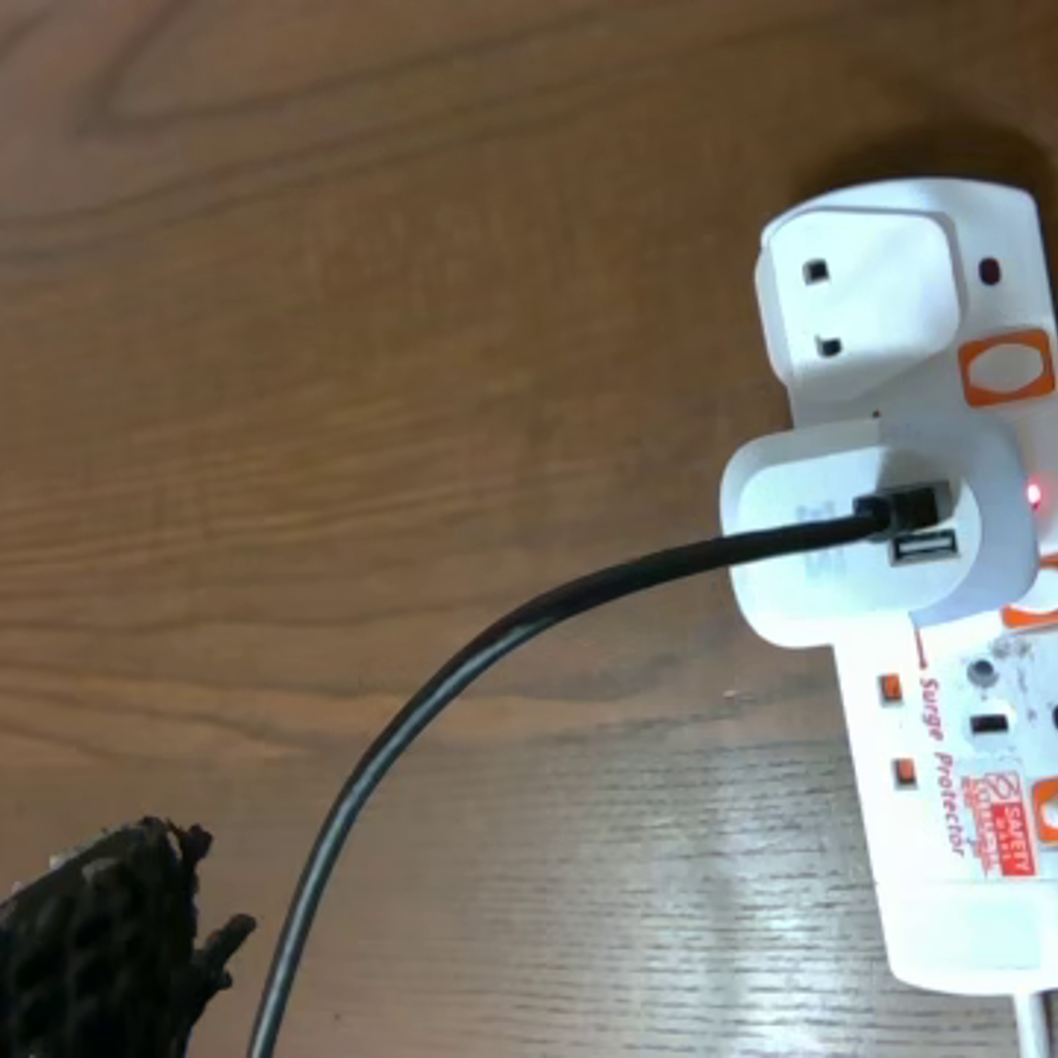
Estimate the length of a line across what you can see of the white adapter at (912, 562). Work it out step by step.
True size: about 20.7 cm
Endpoints: (850, 188), (985, 994)
Size in pixels = sqrt((985 - 850)^2 + (994 - 188)^2) = 817 px
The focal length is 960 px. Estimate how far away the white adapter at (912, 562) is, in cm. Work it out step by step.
Depth = focal length * true size / size in pixels = 960 * 20.7 / 817 = 24.3 cm
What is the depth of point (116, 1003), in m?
0.085
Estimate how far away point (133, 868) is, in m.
0.087
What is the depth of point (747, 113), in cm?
26.6
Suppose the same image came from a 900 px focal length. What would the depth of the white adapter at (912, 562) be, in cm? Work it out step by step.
Depth = focal length * true size / size in pixels = 900 * 20.7 / 817 = 22.8 cm
